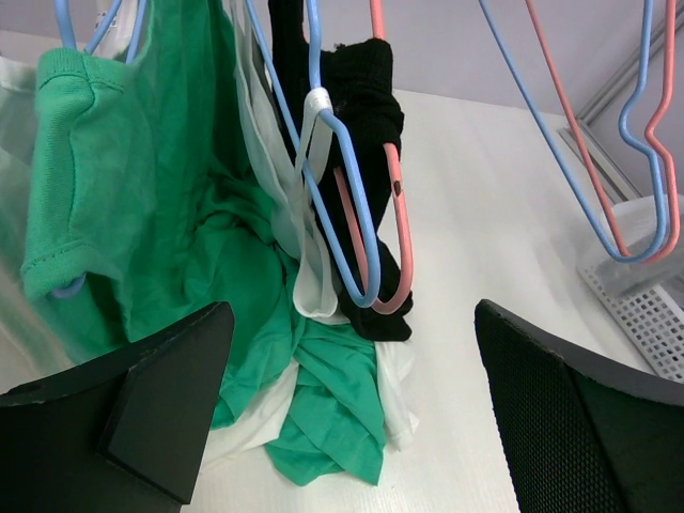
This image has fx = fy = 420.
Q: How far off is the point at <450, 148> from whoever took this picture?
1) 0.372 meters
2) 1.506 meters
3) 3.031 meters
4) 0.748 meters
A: 4) 0.748 meters
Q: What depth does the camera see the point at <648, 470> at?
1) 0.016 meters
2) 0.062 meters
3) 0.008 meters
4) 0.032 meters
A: 2) 0.062 meters
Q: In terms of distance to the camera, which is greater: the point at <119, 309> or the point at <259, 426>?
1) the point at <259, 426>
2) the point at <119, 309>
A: 1) the point at <259, 426>
